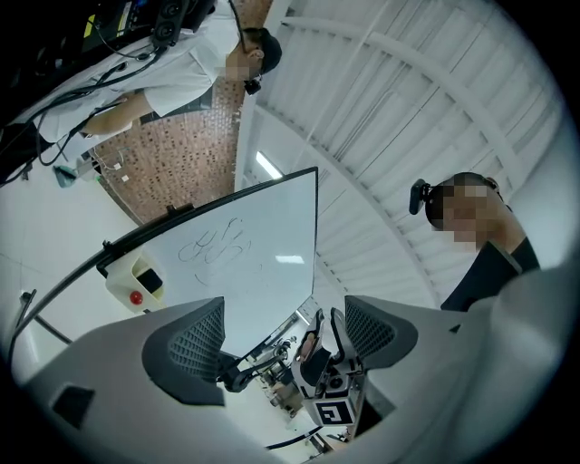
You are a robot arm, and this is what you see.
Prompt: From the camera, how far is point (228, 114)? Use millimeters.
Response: Approx. 1745 millimeters.

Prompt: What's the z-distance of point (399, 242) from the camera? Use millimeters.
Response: Approx. 1387 millimeters.

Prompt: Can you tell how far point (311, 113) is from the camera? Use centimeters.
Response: Approx. 156.4 centimeters.

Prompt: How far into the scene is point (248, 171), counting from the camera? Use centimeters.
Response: Approx. 336.3 centimeters.

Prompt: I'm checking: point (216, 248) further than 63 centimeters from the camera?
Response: No.

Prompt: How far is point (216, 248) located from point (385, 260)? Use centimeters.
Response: Approx. 225.6 centimeters.

